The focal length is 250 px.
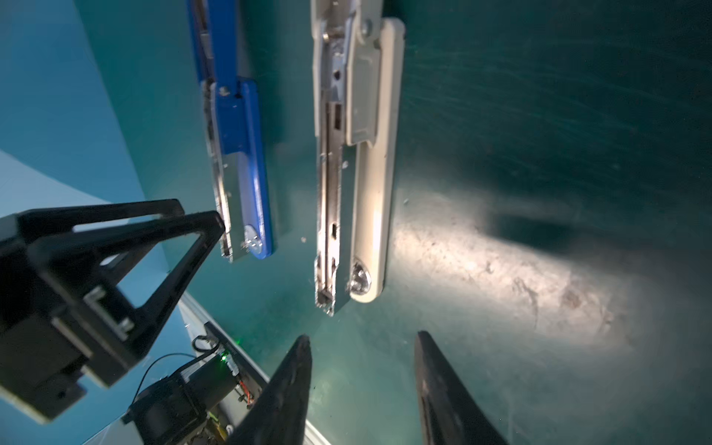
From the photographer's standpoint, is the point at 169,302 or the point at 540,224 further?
the point at 169,302

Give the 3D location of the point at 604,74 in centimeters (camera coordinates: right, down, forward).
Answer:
(7.6, -3.7, 7.6)

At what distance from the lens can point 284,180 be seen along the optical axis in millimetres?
195

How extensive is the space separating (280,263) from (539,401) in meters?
0.206

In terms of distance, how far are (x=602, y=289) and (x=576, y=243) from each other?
0.71 inches

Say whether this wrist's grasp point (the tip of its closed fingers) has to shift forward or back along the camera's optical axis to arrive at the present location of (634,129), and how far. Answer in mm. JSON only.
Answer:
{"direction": "back", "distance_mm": 19}

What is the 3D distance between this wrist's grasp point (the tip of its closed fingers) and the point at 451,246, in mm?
65

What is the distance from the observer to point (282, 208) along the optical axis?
209 mm

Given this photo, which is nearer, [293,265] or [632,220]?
[632,220]

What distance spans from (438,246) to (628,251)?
67mm

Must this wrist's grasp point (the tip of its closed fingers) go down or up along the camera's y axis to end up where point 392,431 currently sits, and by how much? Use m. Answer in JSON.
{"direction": "down", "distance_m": 0.127}

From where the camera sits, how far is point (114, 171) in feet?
1.659

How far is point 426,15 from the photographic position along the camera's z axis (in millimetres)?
101

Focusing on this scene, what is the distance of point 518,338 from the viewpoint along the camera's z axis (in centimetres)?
11.8

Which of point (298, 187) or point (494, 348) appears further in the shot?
point (298, 187)

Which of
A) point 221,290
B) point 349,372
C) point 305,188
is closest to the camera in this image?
point 305,188

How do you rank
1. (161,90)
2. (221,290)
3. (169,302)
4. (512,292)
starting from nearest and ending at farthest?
1. (512,292)
2. (169,302)
3. (161,90)
4. (221,290)

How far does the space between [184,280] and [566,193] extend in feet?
0.637

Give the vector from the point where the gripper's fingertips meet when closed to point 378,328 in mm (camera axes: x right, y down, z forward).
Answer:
(15, 31, 82)

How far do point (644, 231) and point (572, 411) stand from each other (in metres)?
0.085

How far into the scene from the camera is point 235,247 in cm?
22.0

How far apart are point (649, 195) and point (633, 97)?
0.095ft

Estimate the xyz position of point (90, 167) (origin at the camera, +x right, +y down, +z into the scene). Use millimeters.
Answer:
(-519, -68, 481)

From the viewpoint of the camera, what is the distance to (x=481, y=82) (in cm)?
9.6

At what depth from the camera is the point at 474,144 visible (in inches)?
4.10

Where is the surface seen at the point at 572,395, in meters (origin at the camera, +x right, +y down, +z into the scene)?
(0.095, 0.079, 0.110)

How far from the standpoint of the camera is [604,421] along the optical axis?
0.106m
